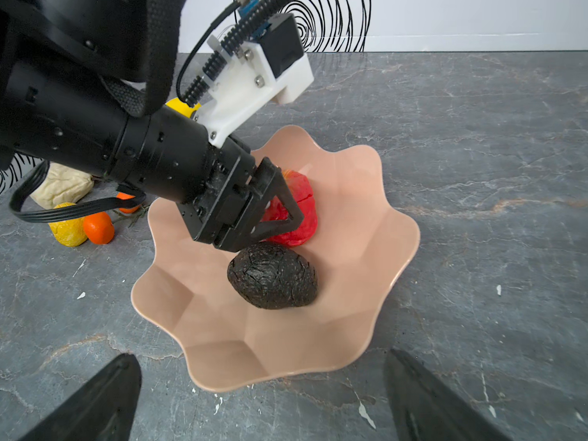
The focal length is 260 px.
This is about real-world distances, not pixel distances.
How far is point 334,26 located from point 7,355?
71.9cm

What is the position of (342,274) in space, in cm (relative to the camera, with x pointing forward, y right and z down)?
(25.0, 4.2, 4.6)

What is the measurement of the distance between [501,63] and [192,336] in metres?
0.541

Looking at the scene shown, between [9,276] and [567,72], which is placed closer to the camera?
[9,276]

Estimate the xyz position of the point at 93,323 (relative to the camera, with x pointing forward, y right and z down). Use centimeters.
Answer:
(27.3, -22.8, 10.9)

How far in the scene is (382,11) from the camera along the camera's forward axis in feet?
1.638

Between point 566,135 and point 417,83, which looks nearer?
point 566,135

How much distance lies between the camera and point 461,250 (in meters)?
0.273

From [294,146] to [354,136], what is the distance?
0.117 m

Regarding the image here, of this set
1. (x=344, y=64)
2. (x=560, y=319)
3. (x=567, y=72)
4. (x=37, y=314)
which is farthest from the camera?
(x=344, y=64)

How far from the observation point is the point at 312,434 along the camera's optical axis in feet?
0.671

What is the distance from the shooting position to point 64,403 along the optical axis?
6.3 cm

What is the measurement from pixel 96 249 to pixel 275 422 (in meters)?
0.306

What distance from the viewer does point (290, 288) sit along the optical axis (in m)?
0.219

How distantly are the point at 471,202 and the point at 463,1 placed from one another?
35.5cm

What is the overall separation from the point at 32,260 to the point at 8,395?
175 mm

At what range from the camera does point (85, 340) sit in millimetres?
263

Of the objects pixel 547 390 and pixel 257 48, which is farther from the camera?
pixel 547 390

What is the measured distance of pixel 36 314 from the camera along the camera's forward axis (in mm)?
288

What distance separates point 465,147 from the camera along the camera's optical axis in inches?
13.53

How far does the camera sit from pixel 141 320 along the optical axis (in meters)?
0.268

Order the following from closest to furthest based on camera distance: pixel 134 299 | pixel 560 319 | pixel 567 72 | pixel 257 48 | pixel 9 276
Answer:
pixel 257 48
pixel 134 299
pixel 560 319
pixel 9 276
pixel 567 72

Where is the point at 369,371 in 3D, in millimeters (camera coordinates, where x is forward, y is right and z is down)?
(224, 59, 114)
